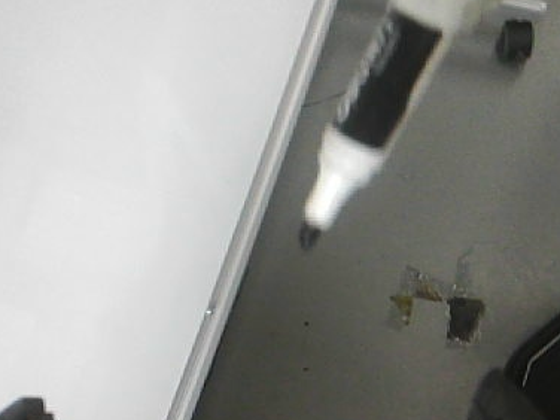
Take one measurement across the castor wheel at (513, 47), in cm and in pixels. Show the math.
True size: about 6.6 cm
Opposite edges: (509, 66), (520, 19)
Size in pixels = sqrt((520 - 509)^2 + (66 - 19)^2) = 48 px
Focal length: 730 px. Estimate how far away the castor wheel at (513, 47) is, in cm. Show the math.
Depth = focal length * true size / size in pixels = 730 * 6.6 / 48 = 100.4 cm
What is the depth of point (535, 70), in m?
1.041
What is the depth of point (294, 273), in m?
1.025
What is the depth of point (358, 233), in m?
1.028
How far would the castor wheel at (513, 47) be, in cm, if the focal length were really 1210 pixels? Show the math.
Depth = focal length * true size / size in pixels = 1210 * 6.6 / 48 = 166.4 cm
